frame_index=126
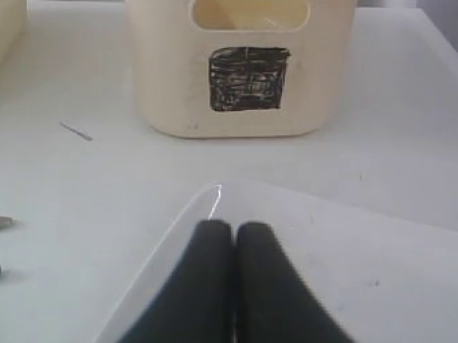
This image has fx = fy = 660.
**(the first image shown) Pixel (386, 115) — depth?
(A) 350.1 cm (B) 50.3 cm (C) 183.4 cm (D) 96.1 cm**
(B) 50.3 cm

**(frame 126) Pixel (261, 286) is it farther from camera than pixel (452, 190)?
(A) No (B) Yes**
(A) No

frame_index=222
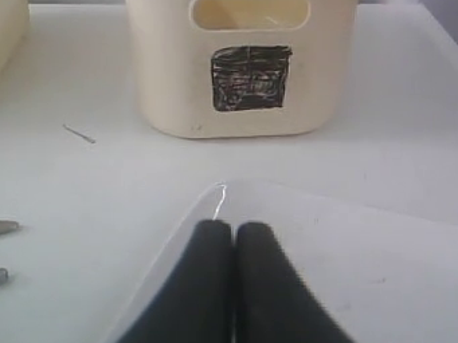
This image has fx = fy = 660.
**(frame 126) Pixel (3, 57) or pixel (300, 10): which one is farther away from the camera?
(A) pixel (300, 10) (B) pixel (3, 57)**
(B) pixel (3, 57)

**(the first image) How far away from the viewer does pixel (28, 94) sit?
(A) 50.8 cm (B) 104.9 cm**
(A) 50.8 cm

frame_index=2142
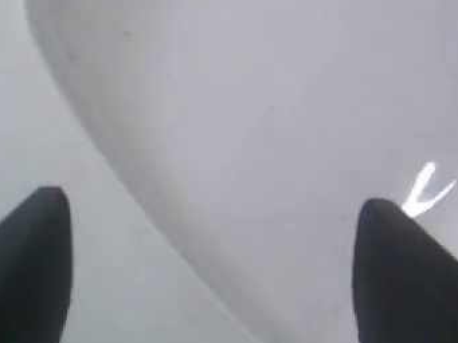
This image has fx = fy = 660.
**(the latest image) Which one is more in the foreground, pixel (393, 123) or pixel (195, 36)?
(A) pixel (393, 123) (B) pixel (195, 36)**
(B) pixel (195, 36)

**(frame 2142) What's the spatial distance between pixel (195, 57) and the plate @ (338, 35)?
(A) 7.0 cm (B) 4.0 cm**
(A) 7.0 cm

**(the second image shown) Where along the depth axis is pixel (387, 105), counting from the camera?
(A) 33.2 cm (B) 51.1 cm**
(B) 51.1 cm

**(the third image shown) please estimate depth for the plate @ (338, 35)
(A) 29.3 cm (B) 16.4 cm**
(A) 29.3 cm

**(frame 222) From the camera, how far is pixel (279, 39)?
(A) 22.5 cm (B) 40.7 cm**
(B) 40.7 cm

